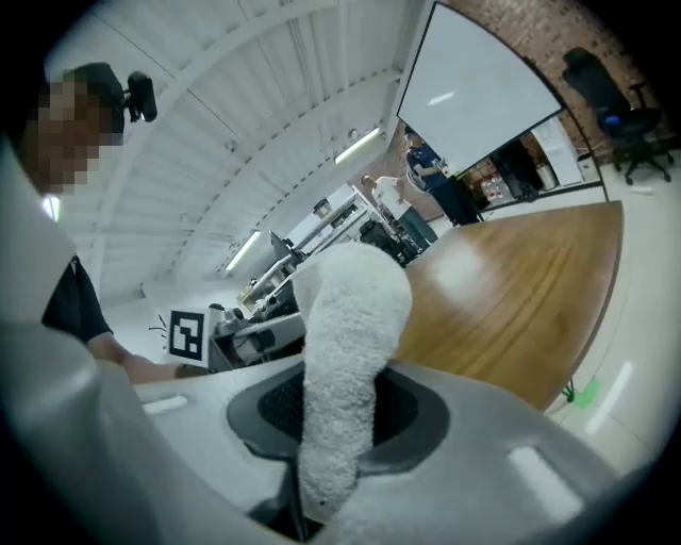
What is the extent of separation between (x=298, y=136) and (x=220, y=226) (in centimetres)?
207.7

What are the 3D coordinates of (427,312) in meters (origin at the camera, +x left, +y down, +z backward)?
(-0.183, 0.086, -0.321)

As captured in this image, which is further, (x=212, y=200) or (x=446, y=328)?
(x=212, y=200)

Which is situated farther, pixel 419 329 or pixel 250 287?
pixel 250 287

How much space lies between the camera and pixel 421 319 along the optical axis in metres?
0.314

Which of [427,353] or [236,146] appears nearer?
[427,353]

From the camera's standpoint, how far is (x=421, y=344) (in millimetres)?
257

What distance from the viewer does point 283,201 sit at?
3411 millimetres

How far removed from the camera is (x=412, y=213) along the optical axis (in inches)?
93.50

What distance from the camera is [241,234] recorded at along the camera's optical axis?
10.680ft

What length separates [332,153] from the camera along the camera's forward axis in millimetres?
3173

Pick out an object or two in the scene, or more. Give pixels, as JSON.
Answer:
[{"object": "white cloth", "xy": [346, 350]}]

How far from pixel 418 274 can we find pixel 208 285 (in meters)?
4.110

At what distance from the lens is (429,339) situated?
25.4cm

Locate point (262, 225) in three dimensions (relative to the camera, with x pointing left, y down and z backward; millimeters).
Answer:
(1896, -1131, -3495)

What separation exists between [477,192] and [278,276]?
178.30 inches

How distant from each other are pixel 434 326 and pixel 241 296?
421.8cm

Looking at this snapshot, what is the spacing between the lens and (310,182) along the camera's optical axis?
11.347ft
